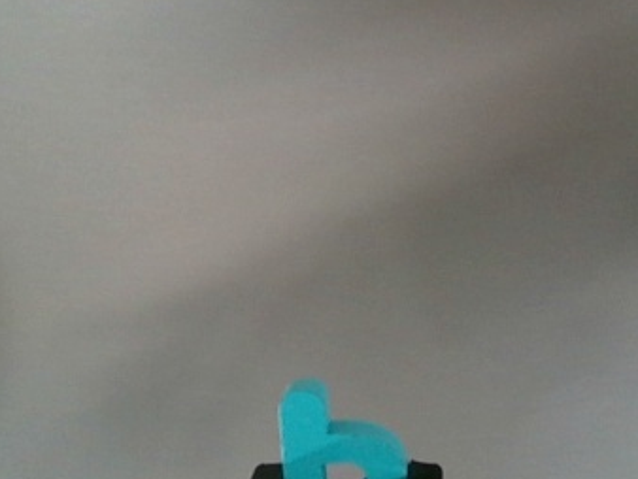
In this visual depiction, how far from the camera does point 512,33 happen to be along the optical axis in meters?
0.185

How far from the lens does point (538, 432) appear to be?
0.243m

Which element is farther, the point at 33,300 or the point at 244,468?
the point at 244,468

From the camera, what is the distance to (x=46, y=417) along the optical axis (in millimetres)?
267

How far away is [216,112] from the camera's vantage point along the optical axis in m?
0.207

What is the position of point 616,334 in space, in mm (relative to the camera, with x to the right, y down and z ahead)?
(93, 30, 222)

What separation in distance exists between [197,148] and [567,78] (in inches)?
4.11

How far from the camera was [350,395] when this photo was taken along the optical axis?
0.246 meters

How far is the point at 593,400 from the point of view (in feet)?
0.768

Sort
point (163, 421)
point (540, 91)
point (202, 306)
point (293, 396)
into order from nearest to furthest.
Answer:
1. point (293, 396)
2. point (540, 91)
3. point (202, 306)
4. point (163, 421)

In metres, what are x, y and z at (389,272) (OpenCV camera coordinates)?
(0.022, 0.010, 0.222)

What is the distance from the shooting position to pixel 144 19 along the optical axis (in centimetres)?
19.8

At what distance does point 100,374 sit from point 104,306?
2.8 centimetres

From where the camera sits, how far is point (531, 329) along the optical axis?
22.5cm

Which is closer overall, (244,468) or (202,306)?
(202,306)

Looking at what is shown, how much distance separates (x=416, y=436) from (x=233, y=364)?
0.067 meters

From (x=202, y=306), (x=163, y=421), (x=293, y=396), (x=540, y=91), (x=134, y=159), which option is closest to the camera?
(x=293, y=396)

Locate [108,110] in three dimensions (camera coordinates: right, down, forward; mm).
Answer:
(-59, -36, 211)

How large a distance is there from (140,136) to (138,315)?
0.201 ft

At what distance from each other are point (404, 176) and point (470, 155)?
0.020 m

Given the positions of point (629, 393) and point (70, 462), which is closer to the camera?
point (629, 393)

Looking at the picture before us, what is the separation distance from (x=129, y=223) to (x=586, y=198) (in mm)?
135

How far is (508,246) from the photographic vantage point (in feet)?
0.698
